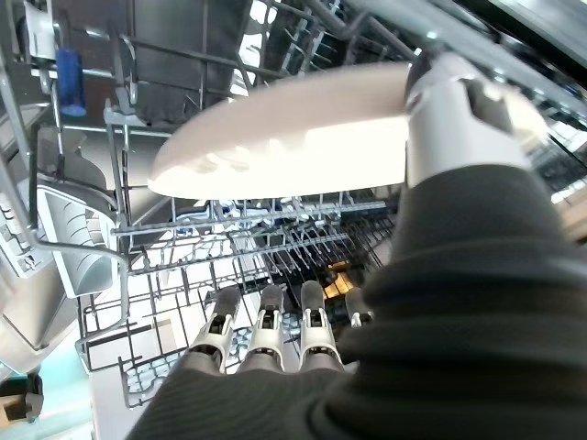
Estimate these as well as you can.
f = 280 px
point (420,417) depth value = 0.048 m
